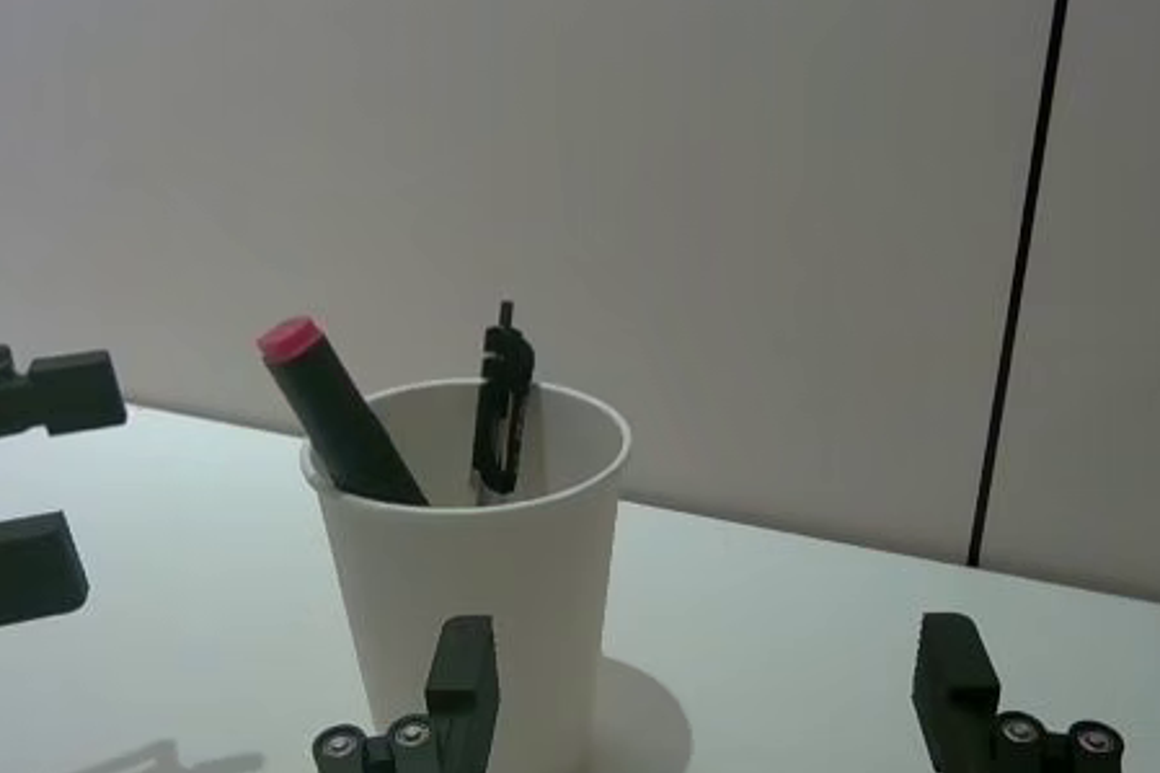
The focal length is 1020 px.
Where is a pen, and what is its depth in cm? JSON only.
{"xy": [355, 448], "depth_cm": 24.1}
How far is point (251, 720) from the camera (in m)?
0.34
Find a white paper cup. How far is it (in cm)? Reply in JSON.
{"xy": [525, 559], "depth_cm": 24.8}
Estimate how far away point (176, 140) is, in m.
0.51
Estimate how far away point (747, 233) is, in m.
0.42
